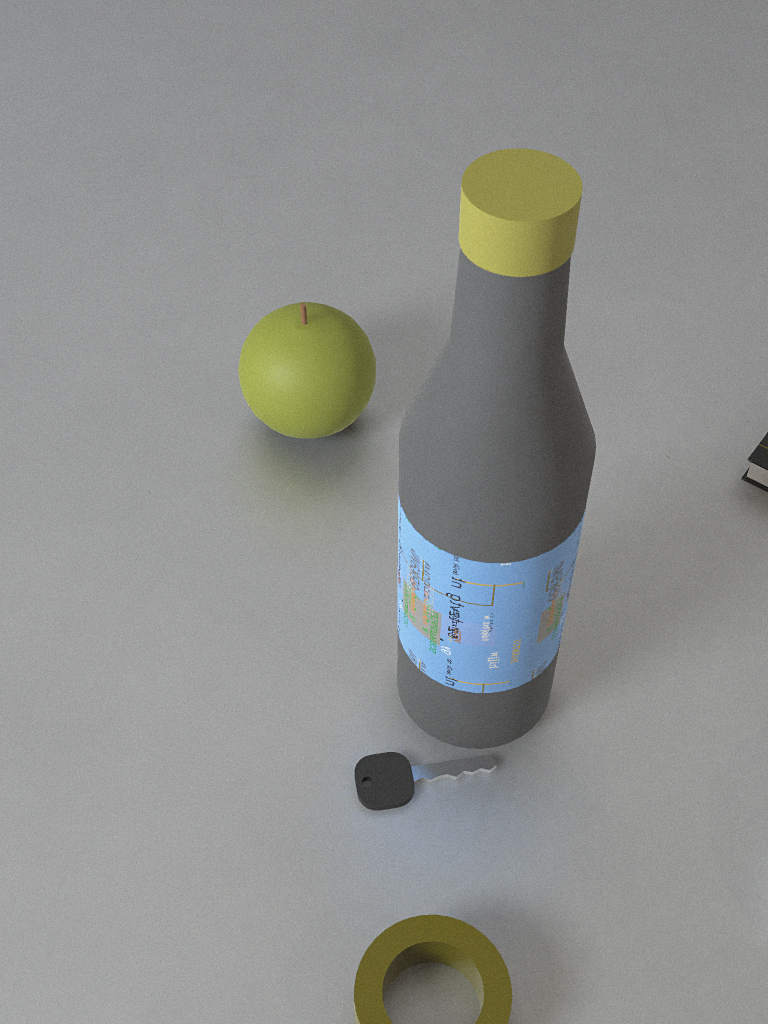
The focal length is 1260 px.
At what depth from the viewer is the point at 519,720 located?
463 mm

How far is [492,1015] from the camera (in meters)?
0.39

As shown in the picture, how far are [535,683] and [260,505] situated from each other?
15.9cm

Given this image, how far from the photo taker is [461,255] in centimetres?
32.6

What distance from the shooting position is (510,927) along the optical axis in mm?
428

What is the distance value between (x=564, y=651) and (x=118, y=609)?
181 mm

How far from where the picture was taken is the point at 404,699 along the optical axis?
1.566 ft

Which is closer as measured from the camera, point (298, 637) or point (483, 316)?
point (483, 316)

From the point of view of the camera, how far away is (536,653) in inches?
16.97

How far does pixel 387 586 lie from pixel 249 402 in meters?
0.10

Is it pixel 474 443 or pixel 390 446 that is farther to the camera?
pixel 390 446

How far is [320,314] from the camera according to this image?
543mm

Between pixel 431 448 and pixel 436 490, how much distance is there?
0.01m

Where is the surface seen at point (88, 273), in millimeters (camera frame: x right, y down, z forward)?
(-152, -122, 646)

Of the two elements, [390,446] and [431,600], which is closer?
[431,600]

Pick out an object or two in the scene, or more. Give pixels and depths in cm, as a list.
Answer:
- bottle (495,466): 35.7 cm

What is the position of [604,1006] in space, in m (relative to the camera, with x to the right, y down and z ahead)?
(0.072, 0.161, 0.411)

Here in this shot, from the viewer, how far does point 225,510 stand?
0.55 metres
